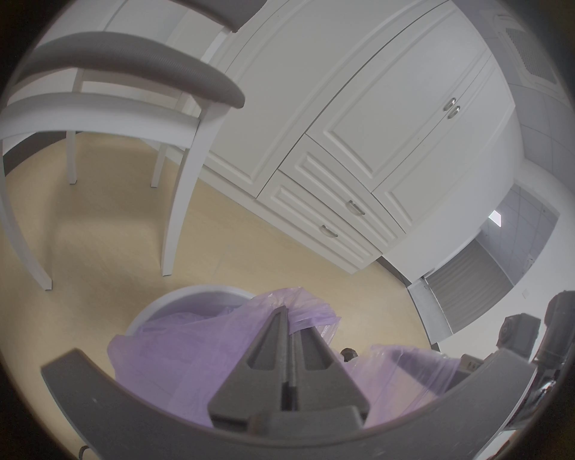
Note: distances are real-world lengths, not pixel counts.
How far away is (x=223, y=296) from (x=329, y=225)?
0.667 metres

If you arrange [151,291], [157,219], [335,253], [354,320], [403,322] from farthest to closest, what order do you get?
[403,322] → [335,253] → [354,320] → [157,219] → [151,291]

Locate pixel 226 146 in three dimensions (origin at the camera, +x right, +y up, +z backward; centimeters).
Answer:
(-25.9, 35.6, -58.6)

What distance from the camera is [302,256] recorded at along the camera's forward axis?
79.0cm

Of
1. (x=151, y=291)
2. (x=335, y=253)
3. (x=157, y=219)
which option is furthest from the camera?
(x=335, y=253)

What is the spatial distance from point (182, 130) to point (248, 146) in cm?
50.2

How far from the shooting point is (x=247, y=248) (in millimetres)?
599

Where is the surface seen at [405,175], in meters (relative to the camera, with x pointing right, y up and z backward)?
(0.548, 0.257, -0.586)

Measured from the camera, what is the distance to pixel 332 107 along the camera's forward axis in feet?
1.553

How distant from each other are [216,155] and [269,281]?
1.898 ft

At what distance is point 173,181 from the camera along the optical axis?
56.5 centimetres

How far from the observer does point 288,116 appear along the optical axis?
0.506 meters

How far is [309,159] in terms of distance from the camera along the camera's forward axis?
1.951 feet

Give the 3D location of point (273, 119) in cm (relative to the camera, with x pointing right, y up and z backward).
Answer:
(-5.2, 42.5, -51.7)

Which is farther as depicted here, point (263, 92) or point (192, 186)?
point (263, 92)

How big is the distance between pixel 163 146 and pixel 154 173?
0.363ft

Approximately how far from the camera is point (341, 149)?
1.843 feet

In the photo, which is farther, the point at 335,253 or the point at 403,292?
the point at 403,292

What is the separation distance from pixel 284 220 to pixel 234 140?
0.443 metres

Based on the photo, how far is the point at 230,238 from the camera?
0.577 metres

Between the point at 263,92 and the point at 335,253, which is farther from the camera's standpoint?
the point at 335,253

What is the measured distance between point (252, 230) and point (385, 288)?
1.352 metres

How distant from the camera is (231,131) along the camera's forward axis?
0.549 meters
